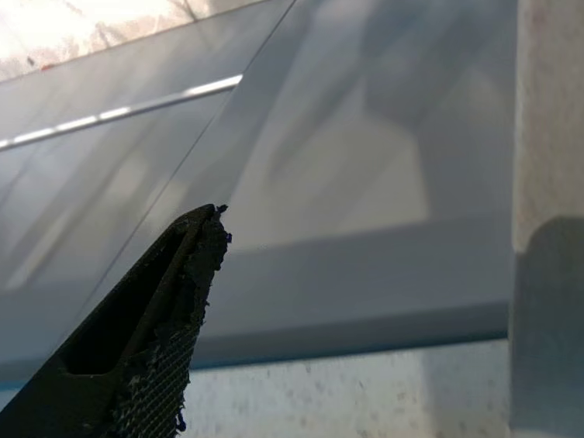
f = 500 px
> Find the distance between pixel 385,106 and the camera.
~0.369 m
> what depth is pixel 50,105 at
~0.716 m
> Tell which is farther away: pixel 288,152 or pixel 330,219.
pixel 288,152
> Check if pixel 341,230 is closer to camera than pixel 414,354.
no
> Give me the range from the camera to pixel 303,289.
~0.244 m
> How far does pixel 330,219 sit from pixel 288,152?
~0.099 m
